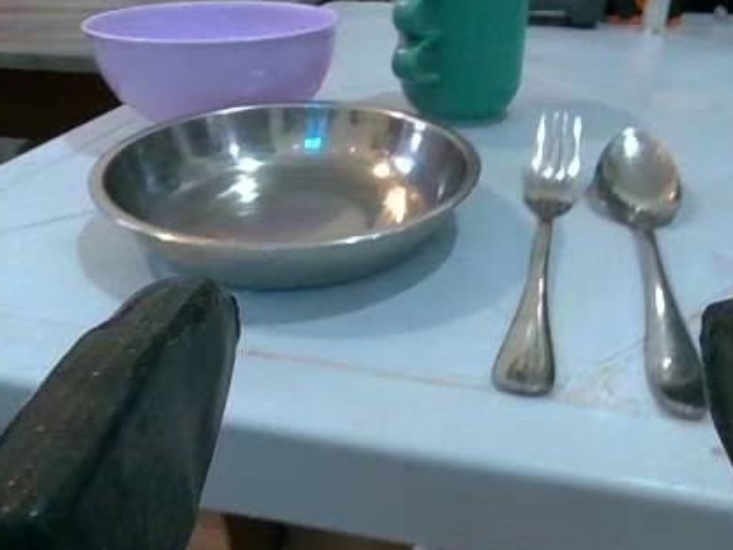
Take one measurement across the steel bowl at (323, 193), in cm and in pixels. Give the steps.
Physical size ≈ 13.8 cm
Edges: (98, 204), (473, 187)
Size in pixels = sqrt((473 - 98)^2 + (204 - 187)^2) = 375 px
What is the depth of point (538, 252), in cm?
28.9
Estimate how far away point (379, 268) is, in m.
0.27
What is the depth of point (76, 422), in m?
0.06
